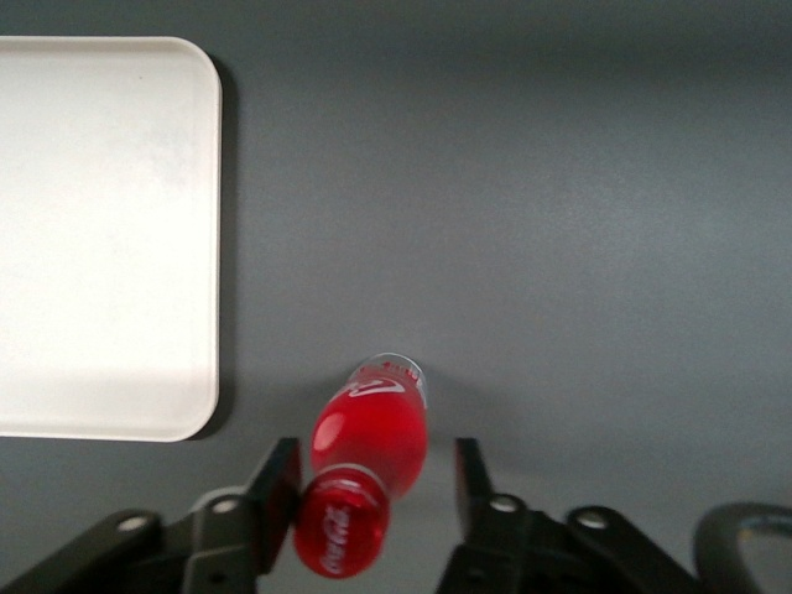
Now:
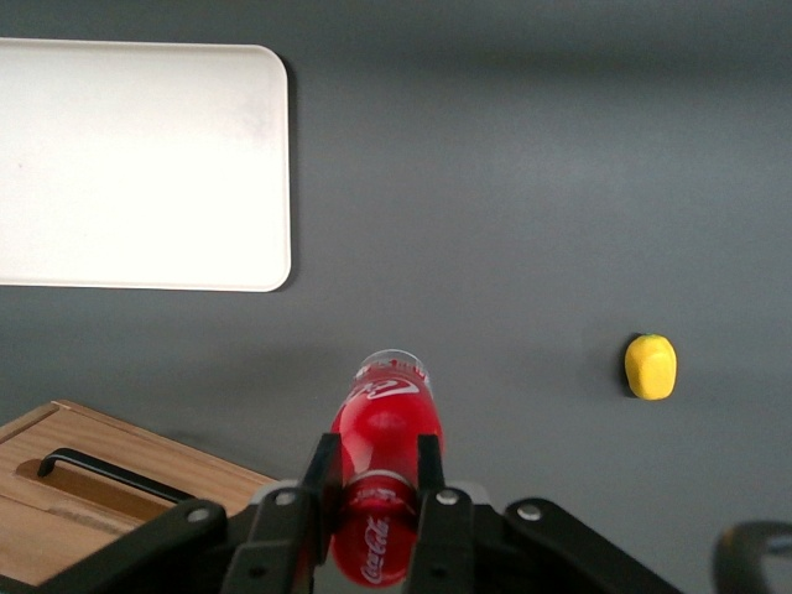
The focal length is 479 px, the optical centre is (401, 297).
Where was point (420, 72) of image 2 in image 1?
[437, 74]
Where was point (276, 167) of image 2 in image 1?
[201, 230]
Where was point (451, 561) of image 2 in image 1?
on the gripper
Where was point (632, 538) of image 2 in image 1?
out of view
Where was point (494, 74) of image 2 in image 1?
[561, 74]
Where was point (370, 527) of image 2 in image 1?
moved
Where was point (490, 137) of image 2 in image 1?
[559, 175]
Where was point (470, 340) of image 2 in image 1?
hidden
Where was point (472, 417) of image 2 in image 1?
out of view
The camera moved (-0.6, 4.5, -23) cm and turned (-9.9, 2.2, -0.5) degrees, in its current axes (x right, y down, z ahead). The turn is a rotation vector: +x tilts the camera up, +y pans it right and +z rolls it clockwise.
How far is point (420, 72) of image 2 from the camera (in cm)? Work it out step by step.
Same point in image 1: (437, 74)
Lens distortion: small
Corrected for the turn = (437, 74) rotated by (9.9, -2.2, 0.5) degrees = (424, -36)
Parallax in y = -36 - 72 = -108 px
Pixels from centre = -36 - 297 = -333 px
Depth = (focal length · move down - pixels from centre · move ahead) / parallax = (479 · 4.5 - (-333) · (-23)) / (-108) = (2155.5 - 7659) / (-108) = -5503.5 / (-108) = 51.0 cm
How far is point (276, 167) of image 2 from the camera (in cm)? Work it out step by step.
Same point in image 1: (201, 230)
Lens distortion: small
Corrected for the turn = (201, 230) rotated by (9.9, -2.2, 0.5) degrees = (171, 139)
Parallax in x = 171 - 276 = -105 px
Pixels from centre = 171 - 401 = -230 px
Depth = (focal length · move right - pixels from centre · move ahead) / parallax = (479 · (-0.6) - (-230) · (-23)) / (-105) = (-287.4 - 5290) / (-105) = -5577.4 / (-105) = 53.1 cm
